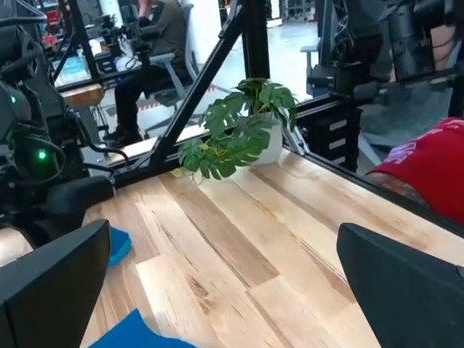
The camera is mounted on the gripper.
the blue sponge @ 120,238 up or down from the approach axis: down
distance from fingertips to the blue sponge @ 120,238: 0.320 m
